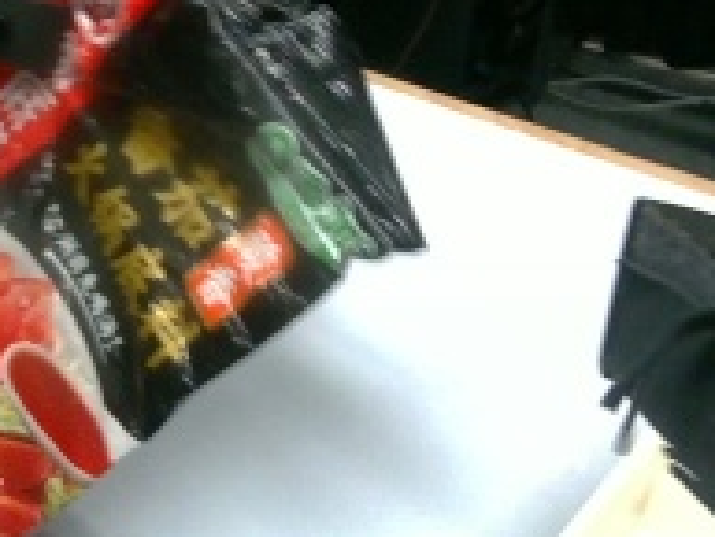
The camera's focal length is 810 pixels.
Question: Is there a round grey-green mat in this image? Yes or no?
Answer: No

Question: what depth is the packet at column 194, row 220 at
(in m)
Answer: 0.217

